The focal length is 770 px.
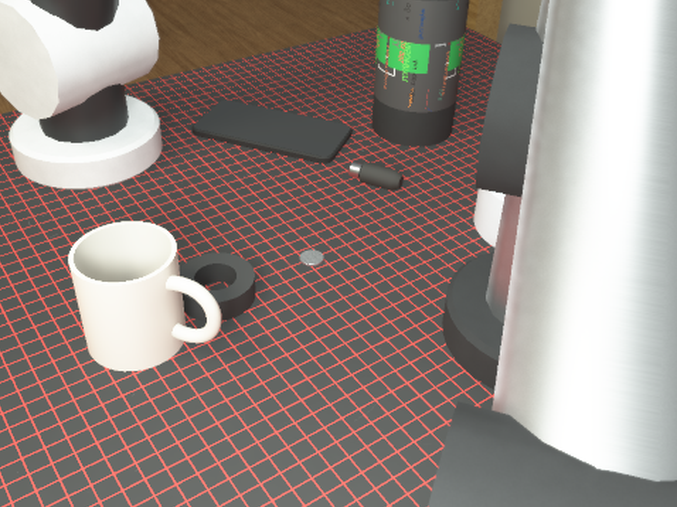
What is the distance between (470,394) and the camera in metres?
0.527

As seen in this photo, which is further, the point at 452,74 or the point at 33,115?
the point at 452,74

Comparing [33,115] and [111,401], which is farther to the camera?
[33,115]

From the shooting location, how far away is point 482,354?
517 mm

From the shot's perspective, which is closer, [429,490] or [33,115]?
[429,490]

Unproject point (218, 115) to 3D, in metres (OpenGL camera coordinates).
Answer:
(-0.127, 0.147, -0.814)

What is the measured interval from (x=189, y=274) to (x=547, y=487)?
0.403m

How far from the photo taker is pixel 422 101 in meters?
0.760

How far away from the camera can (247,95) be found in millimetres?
871

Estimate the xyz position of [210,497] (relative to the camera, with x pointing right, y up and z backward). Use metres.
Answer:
(-0.075, -0.144, -0.459)

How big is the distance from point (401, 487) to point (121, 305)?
211 millimetres

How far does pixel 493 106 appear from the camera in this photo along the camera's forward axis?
1.391 ft

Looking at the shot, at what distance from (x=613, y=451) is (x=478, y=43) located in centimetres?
85.6

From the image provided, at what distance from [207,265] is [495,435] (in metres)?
0.385

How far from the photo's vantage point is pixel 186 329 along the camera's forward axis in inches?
21.11

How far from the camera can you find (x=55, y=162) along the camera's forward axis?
688 mm

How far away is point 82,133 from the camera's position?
703 millimetres
